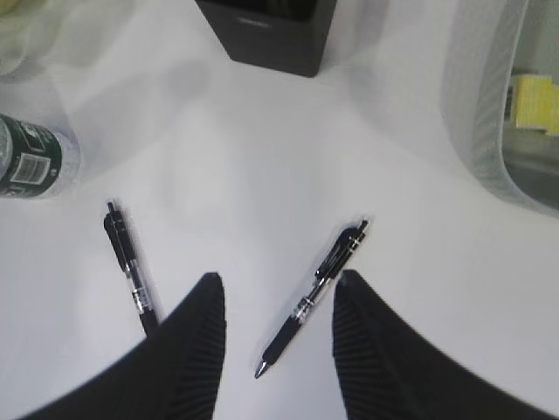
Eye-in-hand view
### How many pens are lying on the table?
Two pens

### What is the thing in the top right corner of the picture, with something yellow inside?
It is a pale, open container, like a bin or basket.

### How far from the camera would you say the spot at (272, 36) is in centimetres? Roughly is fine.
Roughly 28 cm.

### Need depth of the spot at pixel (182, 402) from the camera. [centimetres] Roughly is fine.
Roughly 7 cm.

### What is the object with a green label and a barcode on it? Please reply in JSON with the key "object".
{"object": "cylindrical container"}

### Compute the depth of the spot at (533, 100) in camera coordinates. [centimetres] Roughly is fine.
Roughly 30 cm.

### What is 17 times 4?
68

